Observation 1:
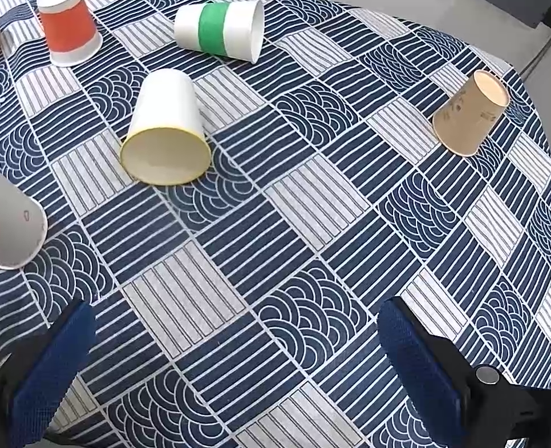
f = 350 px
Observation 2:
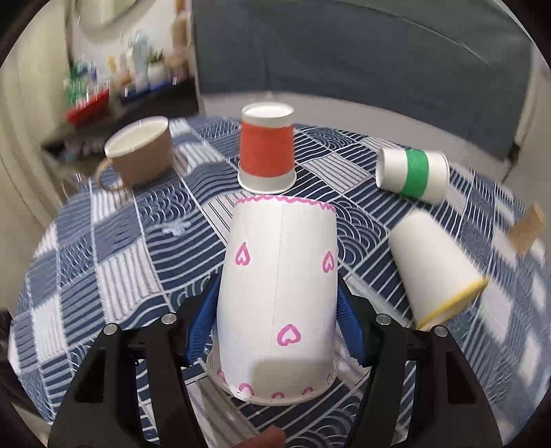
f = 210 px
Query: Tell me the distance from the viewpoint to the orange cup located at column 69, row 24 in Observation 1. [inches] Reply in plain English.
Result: Its depth is about 11.9in.
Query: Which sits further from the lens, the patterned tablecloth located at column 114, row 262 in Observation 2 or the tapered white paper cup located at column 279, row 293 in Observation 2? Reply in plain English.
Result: The patterned tablecloth sits farther back.
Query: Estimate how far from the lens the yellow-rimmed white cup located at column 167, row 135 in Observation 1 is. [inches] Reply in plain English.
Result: It's about 10.1in away.
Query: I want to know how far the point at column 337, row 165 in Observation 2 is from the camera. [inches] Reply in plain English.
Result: About 11.6in from the camera.
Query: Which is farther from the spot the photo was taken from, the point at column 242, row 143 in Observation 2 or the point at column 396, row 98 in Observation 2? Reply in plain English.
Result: The point at column 396, row 98 in Observation 2 lies farther out.
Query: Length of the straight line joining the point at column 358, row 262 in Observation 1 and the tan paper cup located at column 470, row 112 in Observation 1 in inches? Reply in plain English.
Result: About 8.0in.
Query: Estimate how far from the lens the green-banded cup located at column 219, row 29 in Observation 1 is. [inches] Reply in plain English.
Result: Its depth is about 12.9in.
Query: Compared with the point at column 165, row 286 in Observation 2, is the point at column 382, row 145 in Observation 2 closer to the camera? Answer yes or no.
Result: No
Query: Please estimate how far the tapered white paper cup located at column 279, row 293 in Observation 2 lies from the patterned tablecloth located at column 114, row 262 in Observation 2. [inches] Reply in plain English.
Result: They're about 7.9in apart.
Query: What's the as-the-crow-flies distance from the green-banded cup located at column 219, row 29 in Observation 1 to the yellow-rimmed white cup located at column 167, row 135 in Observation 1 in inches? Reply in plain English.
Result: About 6.2in, straight-line.
